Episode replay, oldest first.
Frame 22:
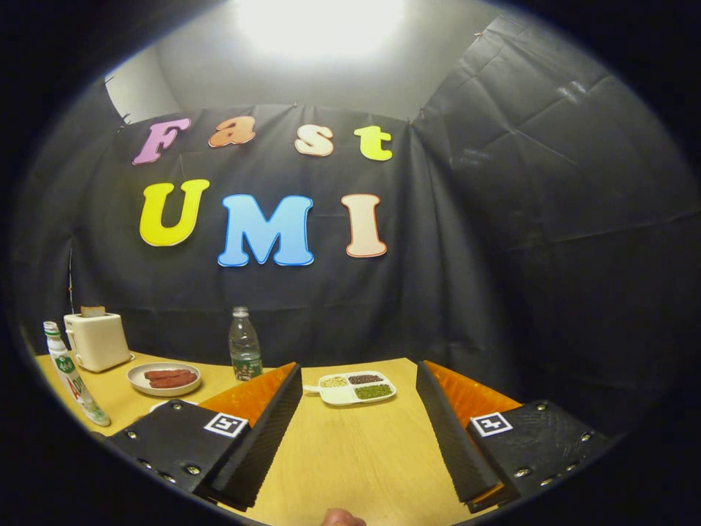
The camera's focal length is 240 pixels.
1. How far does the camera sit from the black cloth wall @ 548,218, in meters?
0.493 metres
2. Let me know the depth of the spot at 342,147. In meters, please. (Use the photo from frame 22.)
0.931 metres
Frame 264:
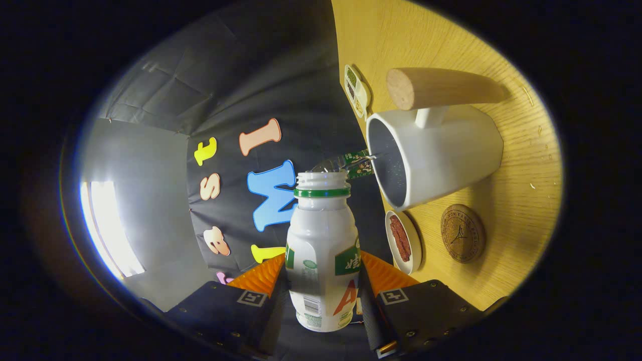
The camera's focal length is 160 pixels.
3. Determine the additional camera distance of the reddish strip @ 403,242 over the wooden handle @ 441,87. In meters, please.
0.282 metres
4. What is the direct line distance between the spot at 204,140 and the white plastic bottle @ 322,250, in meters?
1.218 metres
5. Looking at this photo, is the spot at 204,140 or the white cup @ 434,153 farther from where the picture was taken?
the spot at 204,140
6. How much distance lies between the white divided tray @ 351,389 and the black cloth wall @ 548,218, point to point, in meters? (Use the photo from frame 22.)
0.704 metres
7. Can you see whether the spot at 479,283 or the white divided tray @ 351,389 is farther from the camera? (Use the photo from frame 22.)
the spot at 479,283
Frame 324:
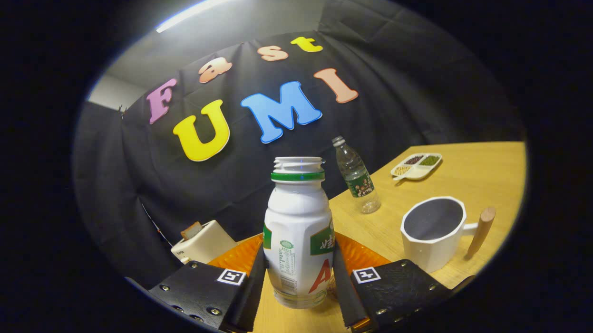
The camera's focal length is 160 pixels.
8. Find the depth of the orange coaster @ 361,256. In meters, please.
0.085 metres
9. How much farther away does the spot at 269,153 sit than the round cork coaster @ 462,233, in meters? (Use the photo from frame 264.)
0.656 metres
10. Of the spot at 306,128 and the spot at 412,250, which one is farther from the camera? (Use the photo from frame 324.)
the spot at 306,128
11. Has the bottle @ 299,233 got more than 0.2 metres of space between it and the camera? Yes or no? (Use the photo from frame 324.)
no
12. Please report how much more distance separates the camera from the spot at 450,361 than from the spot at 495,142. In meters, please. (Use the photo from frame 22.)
0.151 metres
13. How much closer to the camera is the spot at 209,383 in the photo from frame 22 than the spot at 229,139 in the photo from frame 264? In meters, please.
0.435 metres
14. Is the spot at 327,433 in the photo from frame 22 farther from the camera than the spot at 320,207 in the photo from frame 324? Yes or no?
yes
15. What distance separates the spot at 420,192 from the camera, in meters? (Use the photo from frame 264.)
0.082 metres
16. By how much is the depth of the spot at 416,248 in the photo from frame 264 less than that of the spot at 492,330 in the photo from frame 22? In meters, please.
0.422 metres
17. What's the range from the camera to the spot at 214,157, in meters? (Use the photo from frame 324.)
0.657 metres
